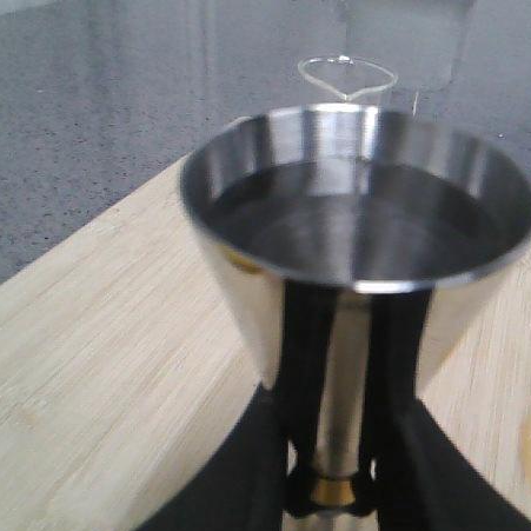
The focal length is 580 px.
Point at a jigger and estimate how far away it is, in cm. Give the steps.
Location: (358, 229)
Edges: (339, 514), (341, 103)
Span in the image = √((341 - 339)² + (514 - 103)²) = 411 px
Actual span ≈ 7.6 cm
Distance = focal length × actual span / span in the image = 580 × 7.6 / 411 = 10.7 cm
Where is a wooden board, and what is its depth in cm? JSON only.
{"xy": [107, 376], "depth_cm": 19.3}
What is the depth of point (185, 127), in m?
0.402
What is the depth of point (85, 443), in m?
0.172
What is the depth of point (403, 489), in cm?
8.0
